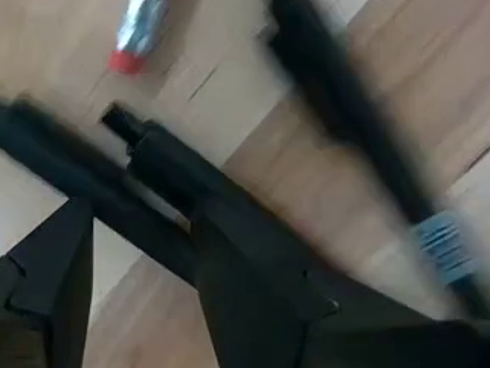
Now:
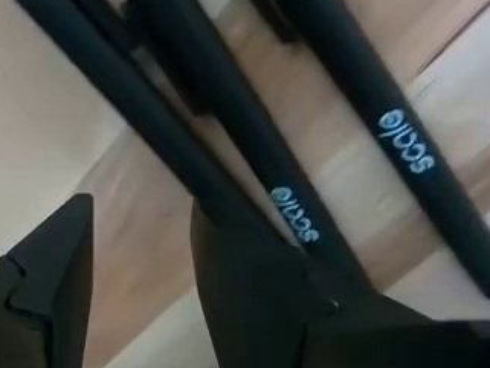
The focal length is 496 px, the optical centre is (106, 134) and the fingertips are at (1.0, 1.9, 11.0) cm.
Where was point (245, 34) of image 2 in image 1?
[281, 144]
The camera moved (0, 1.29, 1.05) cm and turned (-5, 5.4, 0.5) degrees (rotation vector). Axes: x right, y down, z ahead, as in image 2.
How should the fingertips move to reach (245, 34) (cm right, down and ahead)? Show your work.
Same point in image 1: (281, 144)
Lens distortion: small
Corrected for the turn = (281, 144) rotated by (5, -5.4, -0.5) degrees = (230, 100)
Shift in y = 100 - 34 = 66 px
Pixels from centre = 100 - 134 = -34 px
Depth = (focal length * move down - pixels from centre * move ahead) / shift = (496 * 1.29 - (-34) * 1.05) / 66 = (639.84 - (-35.7)) / 66 = 675.54 / 66 = 10.2 cm
Right of the camera = (x - centre x) * depth / focal length = (245 - 106) * 10.2 / 496 = 2.9 cm
Down from the camera = (y - centre y) * depth / focal length = (34 - 134) * 10.2 / 496 = -2.1 cm
Offset = (right, down, depth) - fingertips = (2.9, -2.1, 10.2) - (1.0, 1.9, 11.0) = (1.9, -4.0, -0.8) cm
Is that point where the fingertips would close? no
